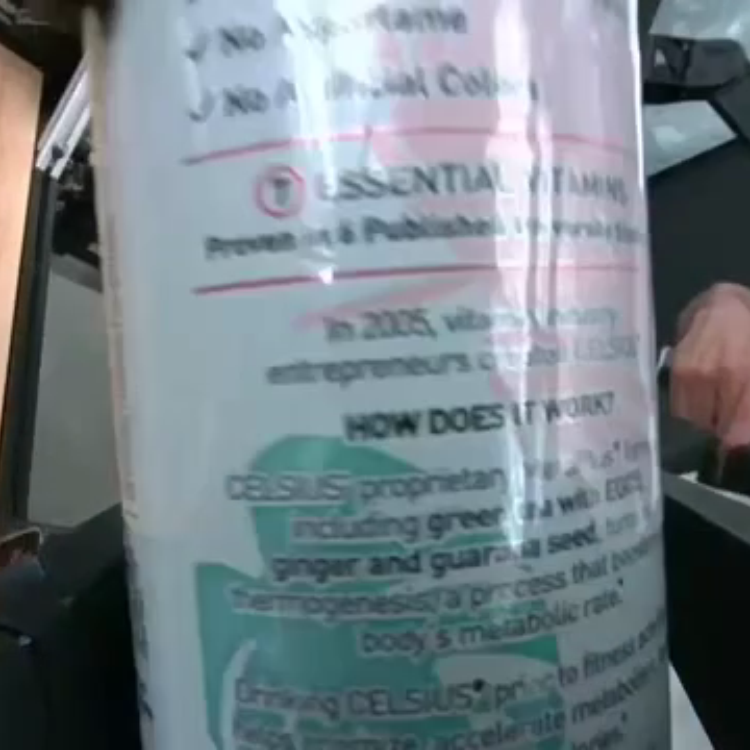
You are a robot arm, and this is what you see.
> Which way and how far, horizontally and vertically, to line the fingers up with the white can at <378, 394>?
Left by 0.008 m, up by 0.034 m.
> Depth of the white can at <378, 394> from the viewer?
Roughly 0.060 m.
